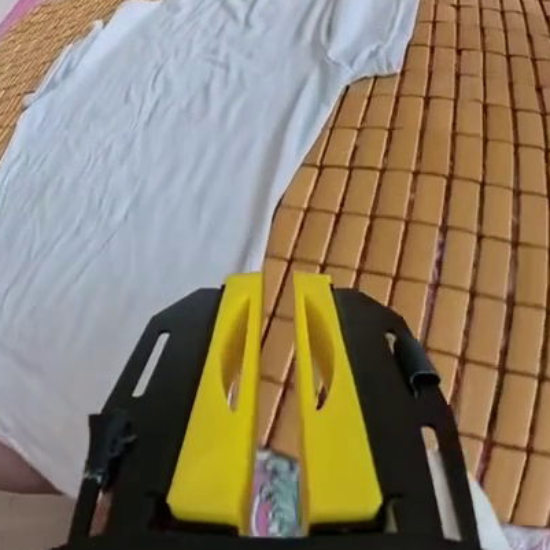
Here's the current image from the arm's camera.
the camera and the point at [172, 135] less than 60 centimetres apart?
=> yes
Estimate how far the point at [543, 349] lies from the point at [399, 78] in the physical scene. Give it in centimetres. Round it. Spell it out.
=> twenty-three centimetres
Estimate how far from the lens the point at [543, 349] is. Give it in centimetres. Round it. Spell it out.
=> eighteen centimetres
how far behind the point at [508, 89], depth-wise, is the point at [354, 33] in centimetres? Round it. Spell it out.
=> seven centimetres
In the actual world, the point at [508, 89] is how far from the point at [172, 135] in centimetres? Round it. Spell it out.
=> thirty centimetres
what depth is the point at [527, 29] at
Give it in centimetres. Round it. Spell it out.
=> twenty-seven centimetres
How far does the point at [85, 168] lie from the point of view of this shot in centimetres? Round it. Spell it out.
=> thirty-six centimetres
